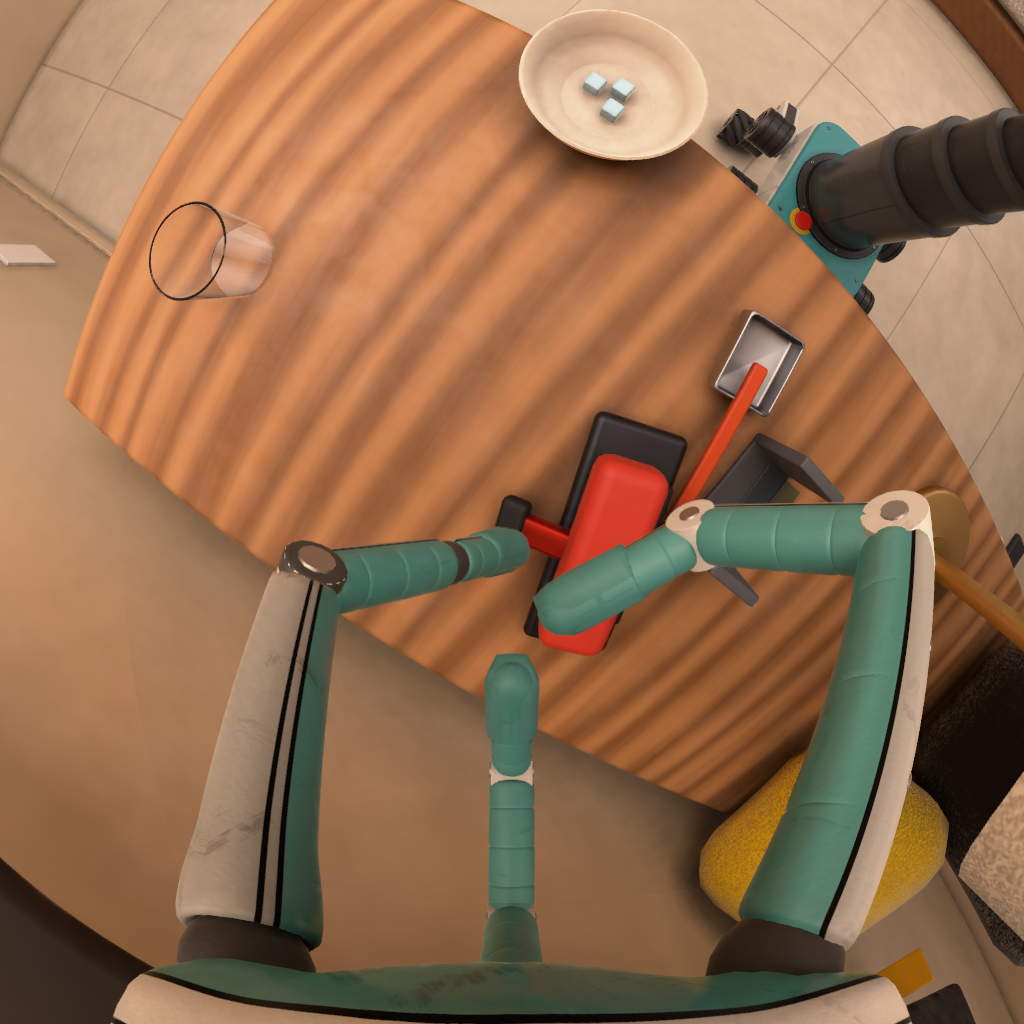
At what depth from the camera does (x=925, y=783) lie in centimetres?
42.5

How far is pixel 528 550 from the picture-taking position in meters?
0.173

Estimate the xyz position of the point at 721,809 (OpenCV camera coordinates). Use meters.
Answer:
(0.287, 0.407, 0.557)

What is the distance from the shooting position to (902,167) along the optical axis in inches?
14.97

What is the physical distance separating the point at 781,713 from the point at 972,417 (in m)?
1.422

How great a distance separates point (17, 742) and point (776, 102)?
5.625ft

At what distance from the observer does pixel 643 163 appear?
1.014 ft

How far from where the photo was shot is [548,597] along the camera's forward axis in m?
0.118

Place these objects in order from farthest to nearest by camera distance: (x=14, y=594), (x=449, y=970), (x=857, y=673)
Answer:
1. (x=14, y=594)
2. (x=857, y=673)
3. (x=449, y=970)

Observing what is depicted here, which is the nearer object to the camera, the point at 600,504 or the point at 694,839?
the point at 600,504

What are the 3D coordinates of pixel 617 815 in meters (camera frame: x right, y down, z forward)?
(0.142, 0.410, 0.577)

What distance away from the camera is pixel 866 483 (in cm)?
39.3

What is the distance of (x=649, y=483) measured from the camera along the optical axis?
1.090ft

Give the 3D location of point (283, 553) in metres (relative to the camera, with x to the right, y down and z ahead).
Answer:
(-0.045, 0.008, 0.091)

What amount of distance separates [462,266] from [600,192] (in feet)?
0.397

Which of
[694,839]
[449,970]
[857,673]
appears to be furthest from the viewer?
[694,839]

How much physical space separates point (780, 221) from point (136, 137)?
1.663 metres

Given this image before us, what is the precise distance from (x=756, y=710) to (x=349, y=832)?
1.451 feet

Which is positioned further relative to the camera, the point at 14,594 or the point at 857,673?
the point at 14,594

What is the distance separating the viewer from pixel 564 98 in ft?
0.937

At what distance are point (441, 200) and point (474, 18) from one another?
0.178 m

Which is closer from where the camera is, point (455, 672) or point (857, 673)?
point (857, 673)

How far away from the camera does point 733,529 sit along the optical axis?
0.331 feet
